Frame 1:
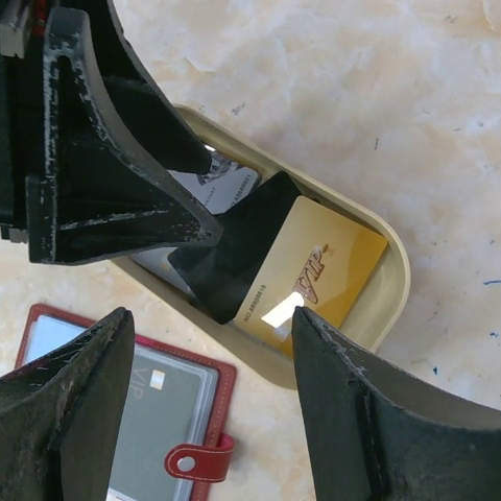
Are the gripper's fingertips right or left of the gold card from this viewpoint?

left

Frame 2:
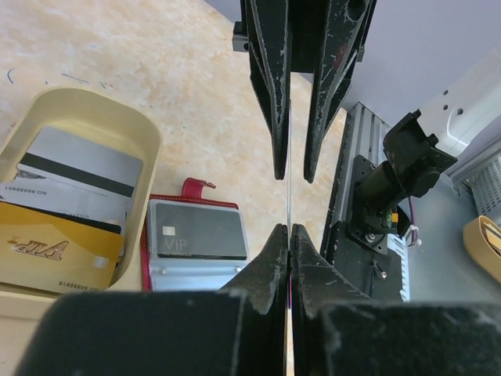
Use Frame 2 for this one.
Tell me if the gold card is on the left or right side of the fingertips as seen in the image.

left

